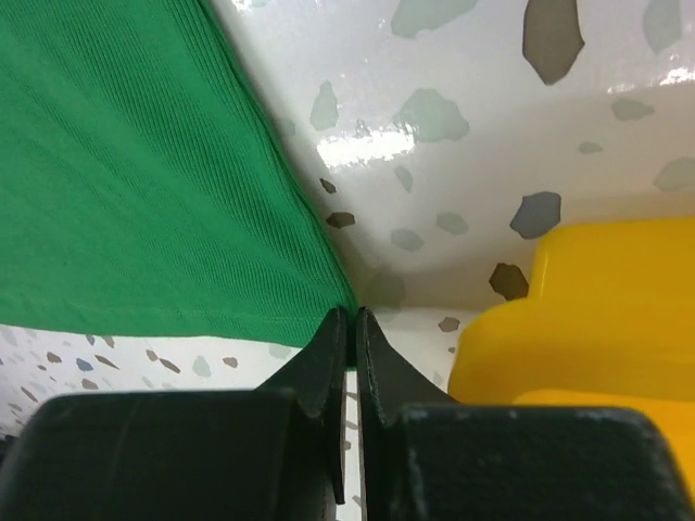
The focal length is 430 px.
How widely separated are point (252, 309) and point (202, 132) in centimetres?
7.2

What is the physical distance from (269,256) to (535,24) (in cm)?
10.3

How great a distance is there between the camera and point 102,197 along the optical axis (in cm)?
16.7

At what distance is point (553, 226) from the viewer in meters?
0.118

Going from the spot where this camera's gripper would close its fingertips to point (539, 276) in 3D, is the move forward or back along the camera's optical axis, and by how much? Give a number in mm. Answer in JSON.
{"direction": "back", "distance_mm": 40}

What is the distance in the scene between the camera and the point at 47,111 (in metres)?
0.149

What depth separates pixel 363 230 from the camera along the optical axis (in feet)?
0.467

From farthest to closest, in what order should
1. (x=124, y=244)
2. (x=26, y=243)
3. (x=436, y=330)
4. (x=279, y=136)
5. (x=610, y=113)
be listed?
(x=26, y=243), (x=124, y=244), (x=436, y=330), (x=279, y=136), (x=610, y=113)

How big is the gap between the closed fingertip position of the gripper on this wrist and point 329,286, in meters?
0.014

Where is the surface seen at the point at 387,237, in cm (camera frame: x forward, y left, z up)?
(14.0, -1.0, 1.0)

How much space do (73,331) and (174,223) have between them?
14.6 centimetres

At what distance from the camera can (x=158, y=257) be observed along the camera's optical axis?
17.6cm

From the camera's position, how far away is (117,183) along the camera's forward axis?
0.158 m

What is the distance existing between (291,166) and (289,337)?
0.072 metres

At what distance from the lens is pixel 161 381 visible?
0.263 metres

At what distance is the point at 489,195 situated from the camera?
12.0 cm

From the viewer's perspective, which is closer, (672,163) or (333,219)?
(672,163)

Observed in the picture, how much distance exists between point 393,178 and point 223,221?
0.061 m

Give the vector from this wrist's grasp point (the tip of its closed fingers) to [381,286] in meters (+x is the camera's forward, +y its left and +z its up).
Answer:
(0.004, -0.011, 0.011)

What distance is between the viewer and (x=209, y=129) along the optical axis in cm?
13.1

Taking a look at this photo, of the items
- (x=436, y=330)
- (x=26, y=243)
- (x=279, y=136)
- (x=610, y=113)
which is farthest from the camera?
(x=26, y=243)

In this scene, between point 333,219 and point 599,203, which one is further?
point 333,219

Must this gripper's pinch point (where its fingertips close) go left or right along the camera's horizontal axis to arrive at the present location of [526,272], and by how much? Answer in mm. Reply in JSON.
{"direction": "right", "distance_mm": 53}

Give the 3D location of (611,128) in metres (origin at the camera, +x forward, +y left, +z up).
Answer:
(0.100, -0.060, 0.033)

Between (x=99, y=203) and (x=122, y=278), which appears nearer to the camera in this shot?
(x=99, y=203)

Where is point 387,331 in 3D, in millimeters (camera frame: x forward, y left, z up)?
(166, -12, -25)

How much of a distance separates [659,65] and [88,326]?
0.273 meters
